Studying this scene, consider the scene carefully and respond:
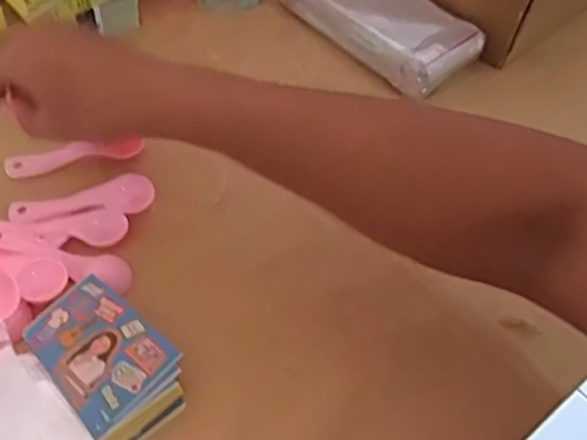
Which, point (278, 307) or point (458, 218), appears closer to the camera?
point (458, 218)

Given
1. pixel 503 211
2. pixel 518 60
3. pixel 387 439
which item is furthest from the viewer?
pixel 518 60

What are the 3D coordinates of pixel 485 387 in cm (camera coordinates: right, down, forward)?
(12.6, 11.1, 43.2)

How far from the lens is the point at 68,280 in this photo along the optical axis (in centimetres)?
43.4

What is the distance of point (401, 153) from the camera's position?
1.180 feet

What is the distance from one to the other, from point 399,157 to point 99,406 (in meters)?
0.23

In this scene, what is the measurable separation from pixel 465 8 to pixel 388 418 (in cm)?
38.1

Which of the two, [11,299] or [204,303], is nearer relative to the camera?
[11,299]

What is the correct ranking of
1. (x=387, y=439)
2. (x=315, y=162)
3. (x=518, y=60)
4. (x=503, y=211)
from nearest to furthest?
(x=503, y=211) < (x=315, y=162) < (x=387, y=439) < (x=518, y=60)

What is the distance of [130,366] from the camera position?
0.39m

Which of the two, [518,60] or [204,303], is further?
[518,60]

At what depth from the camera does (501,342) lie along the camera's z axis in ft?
1.45

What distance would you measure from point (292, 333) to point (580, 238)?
0.21 m

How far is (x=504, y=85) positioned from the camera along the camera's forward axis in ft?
2.05

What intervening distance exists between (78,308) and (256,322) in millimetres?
126

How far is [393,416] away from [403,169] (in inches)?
6.93

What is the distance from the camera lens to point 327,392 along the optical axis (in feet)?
1.44

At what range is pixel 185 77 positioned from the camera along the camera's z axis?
0.38m

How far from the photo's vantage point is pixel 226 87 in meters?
0.38

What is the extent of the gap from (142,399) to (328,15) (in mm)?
405

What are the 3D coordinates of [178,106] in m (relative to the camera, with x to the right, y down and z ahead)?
(-0.072, -0.071, 0.385)

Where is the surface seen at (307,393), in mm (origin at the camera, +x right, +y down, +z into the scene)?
(9, 121, 438)

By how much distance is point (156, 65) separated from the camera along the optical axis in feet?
1.24
